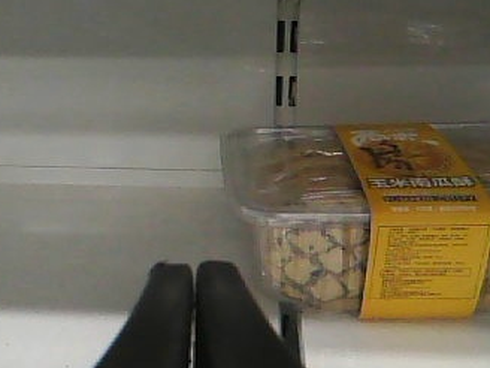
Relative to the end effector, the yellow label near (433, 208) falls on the right.
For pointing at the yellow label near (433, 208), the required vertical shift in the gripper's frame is down.
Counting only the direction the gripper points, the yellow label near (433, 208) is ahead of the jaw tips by 28.9 centimeters.
